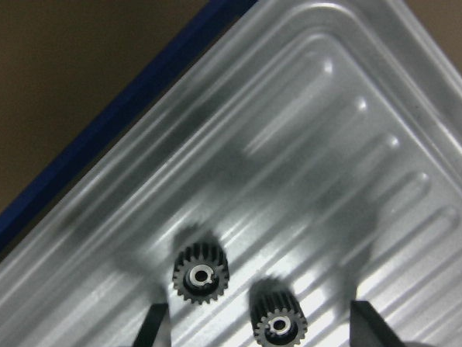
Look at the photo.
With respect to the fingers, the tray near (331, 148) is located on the right.
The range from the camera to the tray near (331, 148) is 14 centimetres.
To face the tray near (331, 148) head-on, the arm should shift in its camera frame up.
